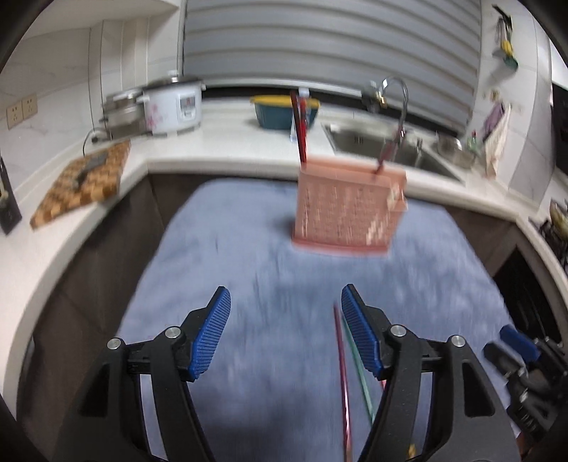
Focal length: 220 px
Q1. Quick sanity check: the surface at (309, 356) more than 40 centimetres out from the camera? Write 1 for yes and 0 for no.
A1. 0

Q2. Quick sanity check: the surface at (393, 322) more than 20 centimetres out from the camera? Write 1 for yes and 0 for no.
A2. 1

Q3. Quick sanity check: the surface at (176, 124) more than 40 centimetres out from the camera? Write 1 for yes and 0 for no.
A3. 1

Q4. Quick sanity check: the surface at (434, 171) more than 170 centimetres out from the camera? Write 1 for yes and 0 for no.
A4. 0

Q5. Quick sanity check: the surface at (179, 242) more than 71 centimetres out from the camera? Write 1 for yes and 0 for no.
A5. 0

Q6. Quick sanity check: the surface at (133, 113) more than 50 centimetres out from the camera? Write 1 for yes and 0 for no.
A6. 1

